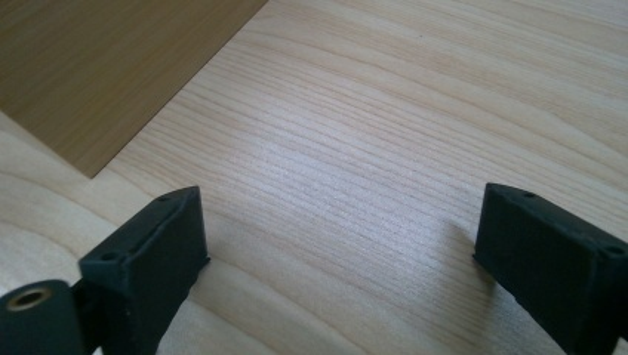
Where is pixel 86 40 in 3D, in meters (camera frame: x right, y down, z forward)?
(-0.064, -0.039, 0.090)

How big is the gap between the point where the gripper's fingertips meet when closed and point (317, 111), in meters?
0.04

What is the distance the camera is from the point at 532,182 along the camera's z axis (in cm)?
11.0

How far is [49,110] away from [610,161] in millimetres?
182

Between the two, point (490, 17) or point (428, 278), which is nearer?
point (428, 278)

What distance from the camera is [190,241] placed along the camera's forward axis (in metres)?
0.08

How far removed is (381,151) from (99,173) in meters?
0.10

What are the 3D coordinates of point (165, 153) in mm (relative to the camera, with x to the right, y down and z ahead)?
(-54, -9, 116)

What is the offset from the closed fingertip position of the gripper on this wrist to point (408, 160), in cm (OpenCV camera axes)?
(2.5, -1.3, 0.2)

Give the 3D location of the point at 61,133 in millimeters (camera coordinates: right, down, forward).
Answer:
(-75, -13, 95)

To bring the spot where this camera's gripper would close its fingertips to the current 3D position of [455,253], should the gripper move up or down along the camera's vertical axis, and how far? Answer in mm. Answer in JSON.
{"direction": "down", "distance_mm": 17}

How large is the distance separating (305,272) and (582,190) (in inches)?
3.86

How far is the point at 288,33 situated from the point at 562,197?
0.13m

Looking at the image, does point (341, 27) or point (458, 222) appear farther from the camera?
point (341, 27)

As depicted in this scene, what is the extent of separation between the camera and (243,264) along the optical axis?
97 millimetres

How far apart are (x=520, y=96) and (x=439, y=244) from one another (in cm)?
7.5

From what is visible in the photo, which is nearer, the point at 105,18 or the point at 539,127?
the point at 105,18

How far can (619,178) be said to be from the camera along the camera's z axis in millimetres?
111

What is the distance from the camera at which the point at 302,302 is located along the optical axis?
9.2 cm

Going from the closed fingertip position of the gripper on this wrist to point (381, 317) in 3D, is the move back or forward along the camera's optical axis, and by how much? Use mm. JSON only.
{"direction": "back", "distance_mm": 22}

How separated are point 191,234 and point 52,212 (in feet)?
0.21

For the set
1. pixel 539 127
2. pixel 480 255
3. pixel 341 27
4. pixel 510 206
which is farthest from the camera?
pixel 341 27

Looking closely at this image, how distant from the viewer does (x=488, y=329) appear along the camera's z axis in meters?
0.09

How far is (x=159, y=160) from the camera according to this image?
0.377 ft

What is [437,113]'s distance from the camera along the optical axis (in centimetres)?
12.5

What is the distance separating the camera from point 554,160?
4.51 inches

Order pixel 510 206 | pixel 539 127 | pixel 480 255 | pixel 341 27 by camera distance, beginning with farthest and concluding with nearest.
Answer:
pixel 341 27
pixel 539 127
pixel 480 255
pixel 510 206
